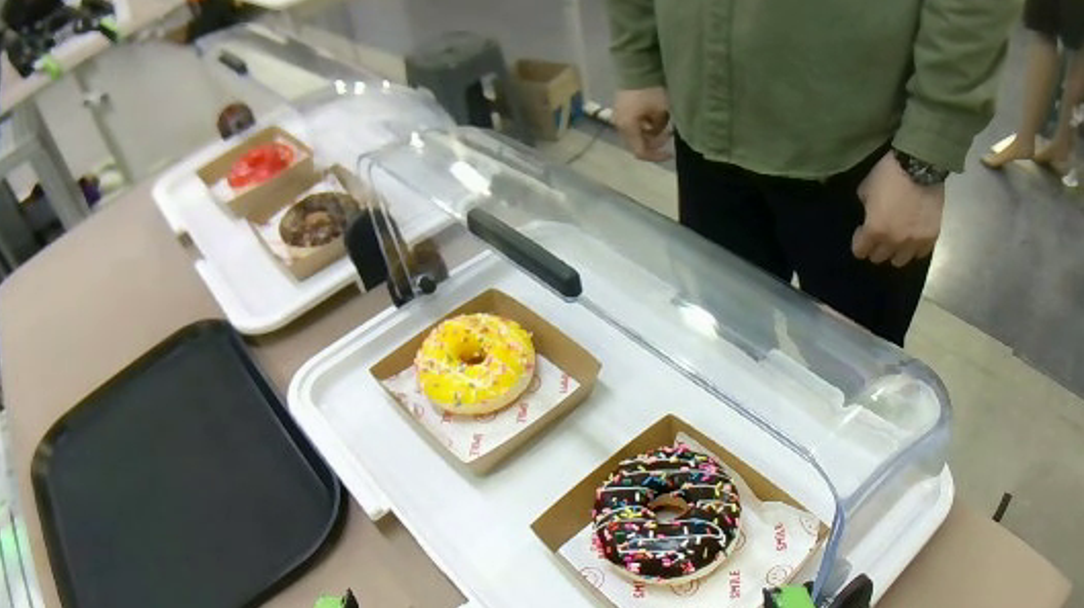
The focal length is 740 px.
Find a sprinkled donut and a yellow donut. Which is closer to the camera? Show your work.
Sprinkled donut: pixel (683, 480), depth ≈ 46.4 cm
Yellow donut: pixel (474, 363), depth ≈ 58.1 cm
Comparison: 46.4 < 58.1
Closer to the camera: sprinkled donut
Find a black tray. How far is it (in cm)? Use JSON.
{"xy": [187, 500], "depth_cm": 54.8}
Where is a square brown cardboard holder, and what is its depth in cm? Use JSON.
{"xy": [556, 346], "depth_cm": 58.6}
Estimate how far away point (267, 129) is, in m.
0.927
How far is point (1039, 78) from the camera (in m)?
1.928
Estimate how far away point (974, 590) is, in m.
0.431
